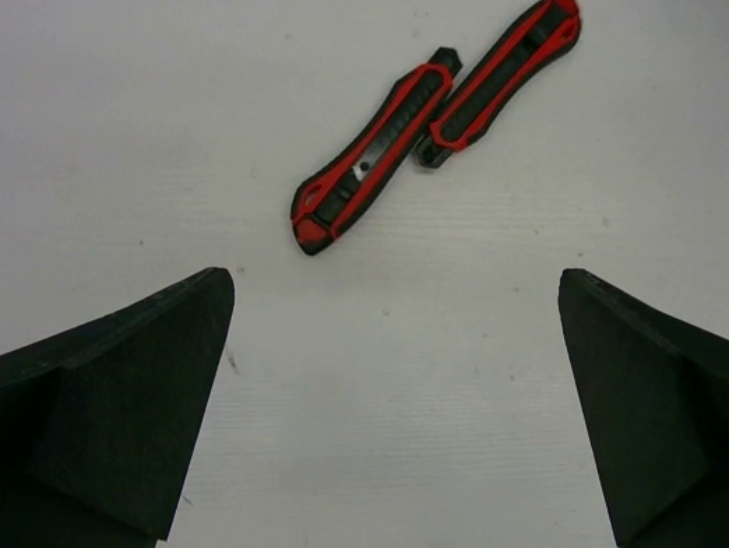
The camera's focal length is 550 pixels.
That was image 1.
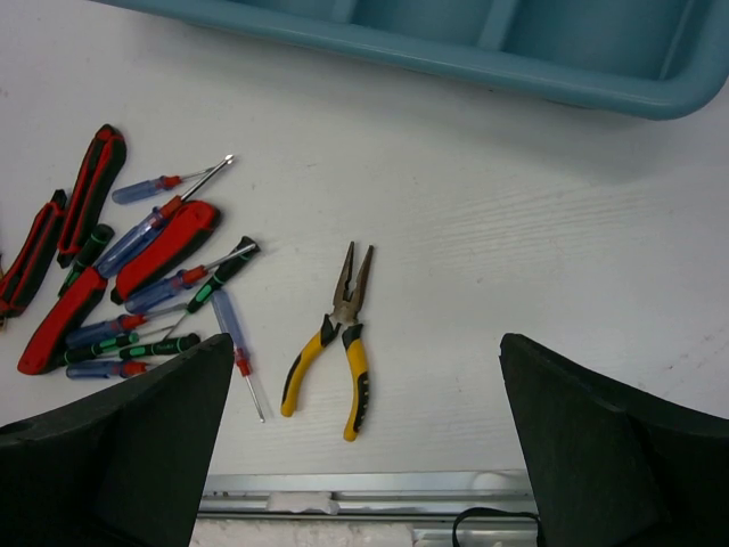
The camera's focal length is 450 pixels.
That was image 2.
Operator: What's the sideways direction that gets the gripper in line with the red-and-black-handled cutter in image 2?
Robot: Left.
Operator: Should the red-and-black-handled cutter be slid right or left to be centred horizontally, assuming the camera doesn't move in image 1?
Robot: Left.
